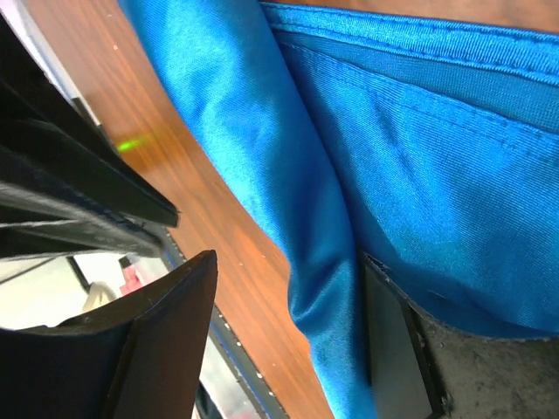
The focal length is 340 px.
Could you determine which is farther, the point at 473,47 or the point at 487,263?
the point at 487,263

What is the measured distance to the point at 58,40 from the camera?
0.430 meters

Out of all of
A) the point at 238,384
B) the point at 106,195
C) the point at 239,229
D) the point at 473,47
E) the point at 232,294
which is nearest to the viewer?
the point at 473,47

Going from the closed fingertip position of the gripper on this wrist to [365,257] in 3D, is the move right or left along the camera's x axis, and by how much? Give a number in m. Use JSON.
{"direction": "right", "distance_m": 0.031}

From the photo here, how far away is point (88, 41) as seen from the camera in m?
0.327

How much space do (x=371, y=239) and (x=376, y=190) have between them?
23 millimetres

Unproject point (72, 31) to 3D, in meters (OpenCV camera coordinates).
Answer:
(-0.225, -0.193, 0.357)

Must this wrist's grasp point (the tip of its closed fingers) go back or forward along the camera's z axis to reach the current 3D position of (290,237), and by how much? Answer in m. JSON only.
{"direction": "back", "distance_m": 0.021}

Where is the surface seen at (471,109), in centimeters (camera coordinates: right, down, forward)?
(4.7, -2.7, 8.7)

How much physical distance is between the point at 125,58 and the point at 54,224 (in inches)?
6.97

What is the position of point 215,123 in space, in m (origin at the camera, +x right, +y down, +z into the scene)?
(-0.026, -0.034, 0.127)

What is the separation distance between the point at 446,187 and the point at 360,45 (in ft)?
0.164

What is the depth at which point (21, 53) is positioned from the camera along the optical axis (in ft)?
0.427

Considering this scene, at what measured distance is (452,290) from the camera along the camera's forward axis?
4.59 inches

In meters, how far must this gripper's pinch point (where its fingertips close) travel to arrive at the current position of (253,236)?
0.082

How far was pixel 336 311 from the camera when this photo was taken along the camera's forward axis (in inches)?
5.15

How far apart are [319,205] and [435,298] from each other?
5.4 centimetres

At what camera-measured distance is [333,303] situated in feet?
0.432

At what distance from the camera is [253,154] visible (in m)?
0.123

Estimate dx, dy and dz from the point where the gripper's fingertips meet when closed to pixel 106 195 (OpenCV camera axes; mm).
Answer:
(-78, -27, 1)

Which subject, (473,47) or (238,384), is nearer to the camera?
(473,47)

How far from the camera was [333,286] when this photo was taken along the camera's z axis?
132mm

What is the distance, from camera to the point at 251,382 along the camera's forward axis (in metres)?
0.428

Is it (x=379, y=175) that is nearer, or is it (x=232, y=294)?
(x=379, y=175)

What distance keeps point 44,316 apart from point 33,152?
2.362 meters

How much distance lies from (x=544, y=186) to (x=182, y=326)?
0.332 feet

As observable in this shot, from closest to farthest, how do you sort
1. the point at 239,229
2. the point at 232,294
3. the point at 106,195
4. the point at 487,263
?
the point at 487,263 → the point at 106,195 → the point at 239,229 → the point at 232,294
